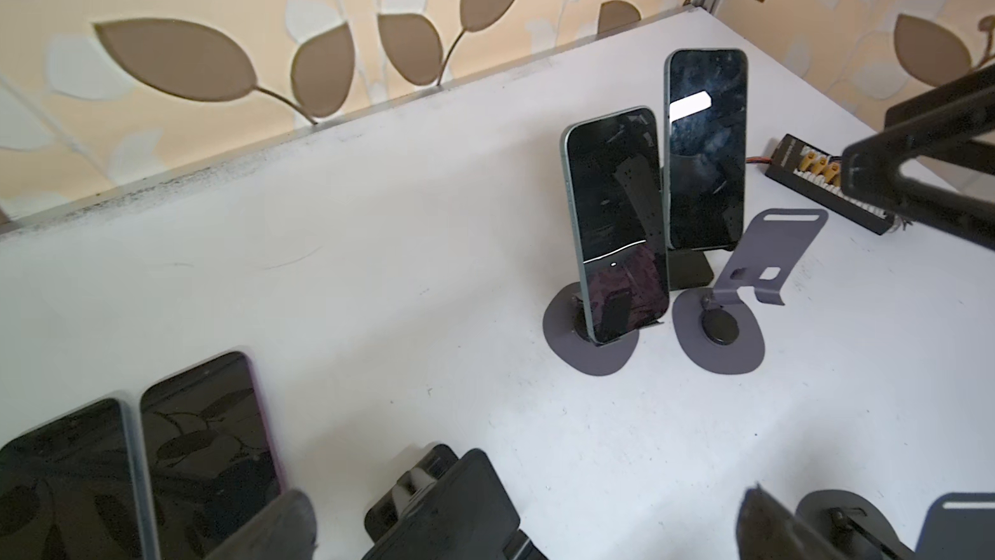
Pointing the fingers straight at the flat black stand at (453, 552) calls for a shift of 3.5 cm left and 11.7 cm down.
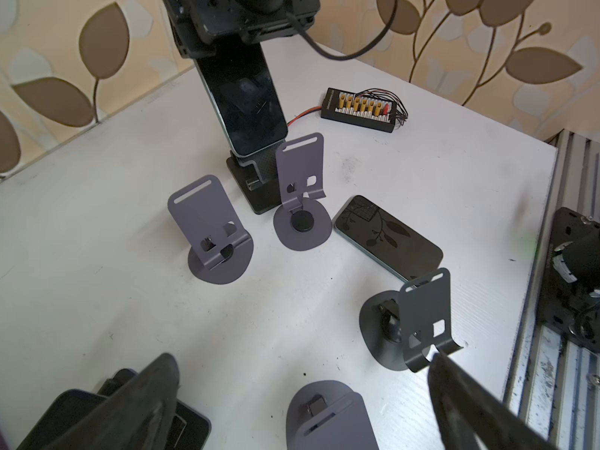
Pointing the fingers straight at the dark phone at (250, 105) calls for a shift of 5.8 cm left and 7.2 cm up.
